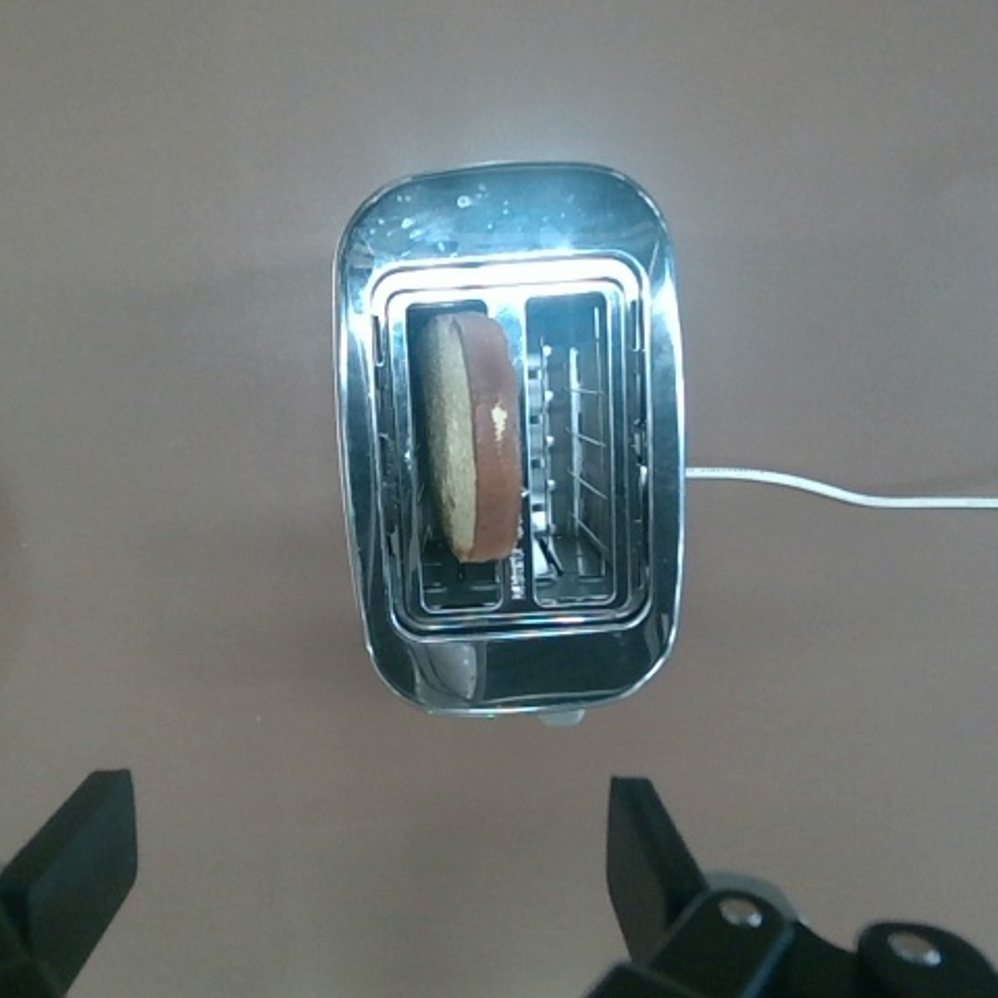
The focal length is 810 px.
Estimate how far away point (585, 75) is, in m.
0.506
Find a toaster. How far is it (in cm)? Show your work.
Position in the image: (556, 628)
Edge pixels: (497, 164), (526, 712)
Size in pixels = sqrt((526 - 497)**2 + (712 - 164)**2) = 549 px
Physical size ~ 24.7 cm
Distance = focal length * physical size / size in pixels = 810 * 24.7 / 549 = 36.4 cm
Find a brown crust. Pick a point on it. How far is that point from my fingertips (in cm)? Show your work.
Where the fingertips would meet: pixel (380, 795), depth ~ 16.4 cm
Brown crust: pixel (495, 394), depth ~ 30.6 cm
Ahead = object depth - fingertip depth = 30.6 - 16.4 = 14.2 cm
Right of the fingertips ~ 3.4 cm
Down from the fingertips ~ -10.1 cm
Distance = sqrt(ahead**2 + right**2 + down**2) = sqrt(14.2**2 + 3.4**2 + (-10.1)**2) = 17.8 cm
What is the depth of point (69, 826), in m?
0.126
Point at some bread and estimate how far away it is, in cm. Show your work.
Position in the image: (462, 362)
Edge pixels: (457, 315), (491, 560)
Size in pixels = sqrt((491 - 457)**2 + (560 - 315)**2) = 247 px
Physical size ~ 10.0 cm
Distance = focal length * physical size / size in pixels = 810 * 10.0 / 247 = 32.8 cm
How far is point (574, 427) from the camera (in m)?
0.404
